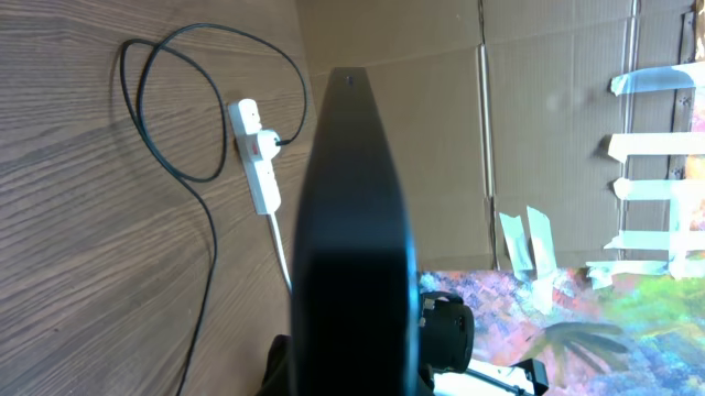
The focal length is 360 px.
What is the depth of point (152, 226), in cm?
43.6
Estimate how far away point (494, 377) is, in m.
0.38
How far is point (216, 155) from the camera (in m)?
0.56
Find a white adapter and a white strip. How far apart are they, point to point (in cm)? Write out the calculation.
White adapter: pixel (258, 147), depth ≈ 59.7 cm
White strip: pixel (681, 143), depth ≈ 80.9 cm
Difference in the image plane ≈ 90.8 cm
Depth difference = 80.9 - 59.7 = 21.2 cm
Distance = √(difference in the image plane² + depth difference²) = √(90.8² + 21.2²) = 93.2 cm
